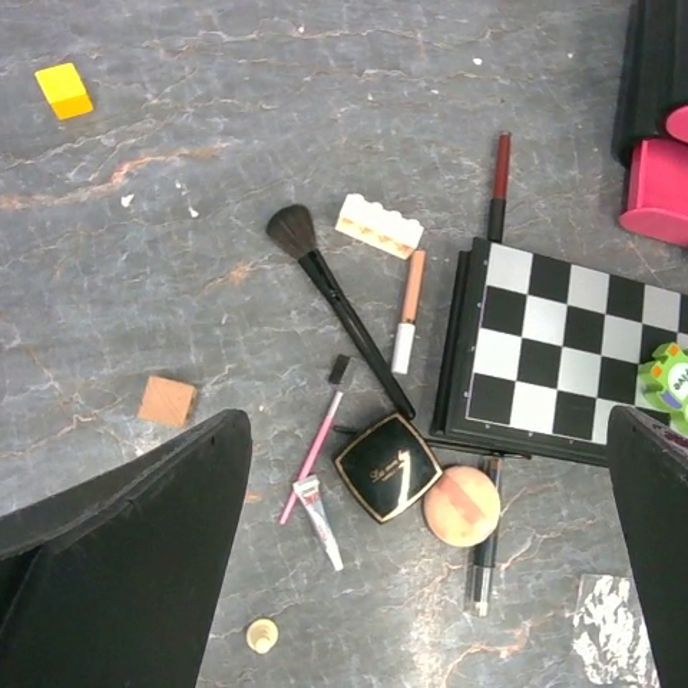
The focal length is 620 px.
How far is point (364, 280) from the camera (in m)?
0.500
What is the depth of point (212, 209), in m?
0.475
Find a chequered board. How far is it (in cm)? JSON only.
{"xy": [556, 326], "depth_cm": 50.0}
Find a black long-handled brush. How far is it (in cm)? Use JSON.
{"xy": [291, 225], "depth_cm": 47.2}
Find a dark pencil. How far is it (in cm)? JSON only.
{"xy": [502, 146], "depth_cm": 54.6}
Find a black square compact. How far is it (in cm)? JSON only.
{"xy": [387, 466], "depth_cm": 45.8}
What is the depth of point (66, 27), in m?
0.466
